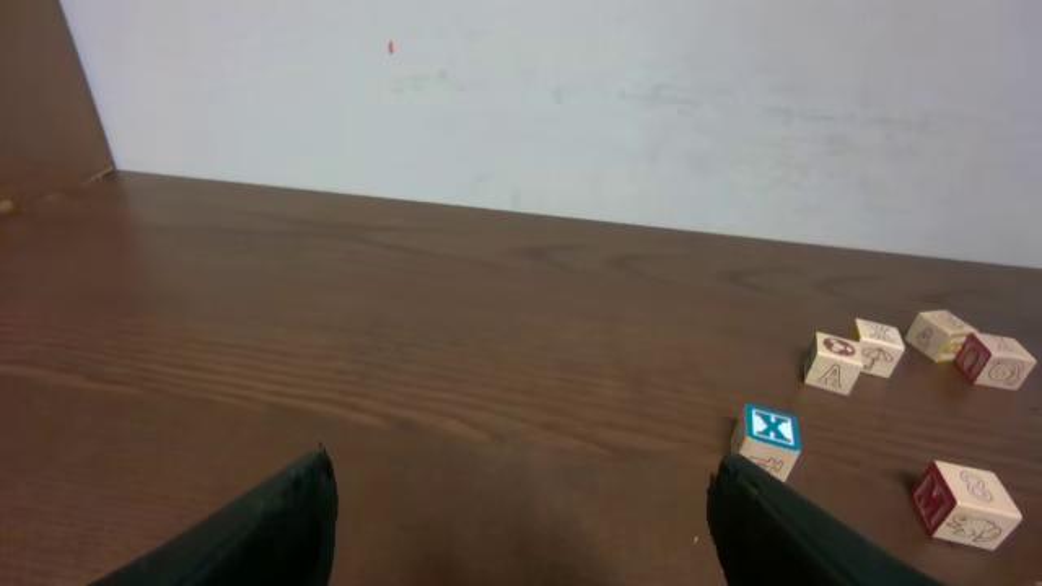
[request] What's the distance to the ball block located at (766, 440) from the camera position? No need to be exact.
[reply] About 0.29 meters
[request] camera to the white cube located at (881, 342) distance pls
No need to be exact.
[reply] About 0.39 meters
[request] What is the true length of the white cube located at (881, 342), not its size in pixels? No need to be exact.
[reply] About 0.04 meters
